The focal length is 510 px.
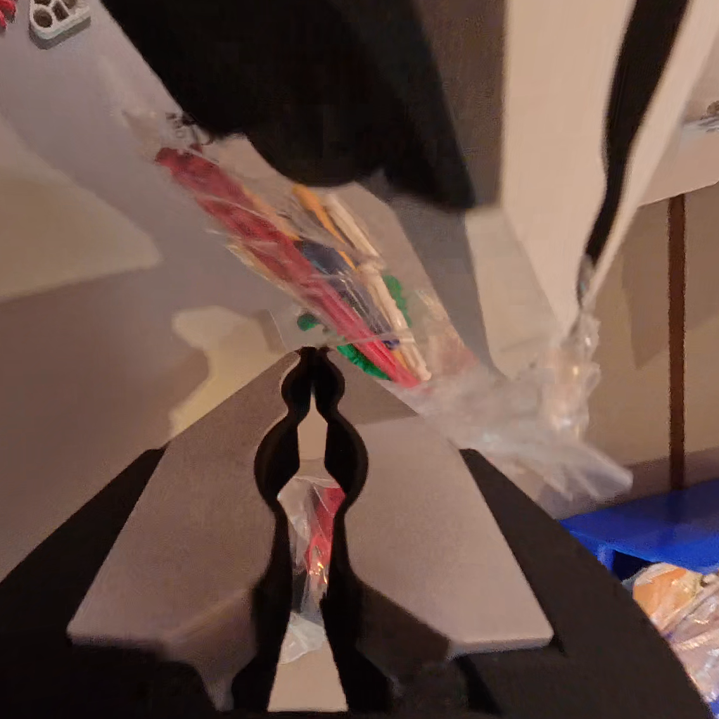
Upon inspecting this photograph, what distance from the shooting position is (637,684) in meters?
0.06

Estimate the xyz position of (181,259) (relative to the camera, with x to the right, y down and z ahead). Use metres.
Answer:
(-0.084, -0.045, 0.234)

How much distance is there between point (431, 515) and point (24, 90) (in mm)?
227

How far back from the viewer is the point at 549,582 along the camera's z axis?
7.2cm

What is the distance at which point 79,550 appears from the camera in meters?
0.07

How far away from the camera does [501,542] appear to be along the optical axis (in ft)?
0.25

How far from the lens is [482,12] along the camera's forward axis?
42 mm

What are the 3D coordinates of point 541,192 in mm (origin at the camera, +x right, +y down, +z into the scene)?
(20, -18, 62)

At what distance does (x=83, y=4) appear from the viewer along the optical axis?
0.21 m

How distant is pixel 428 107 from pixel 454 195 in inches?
0.42

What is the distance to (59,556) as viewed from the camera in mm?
67

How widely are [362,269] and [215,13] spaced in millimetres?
56

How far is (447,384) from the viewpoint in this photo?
116 mm

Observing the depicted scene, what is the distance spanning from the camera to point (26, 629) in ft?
0.19

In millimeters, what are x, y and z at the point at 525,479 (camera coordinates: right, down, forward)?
(113, 86, 360)
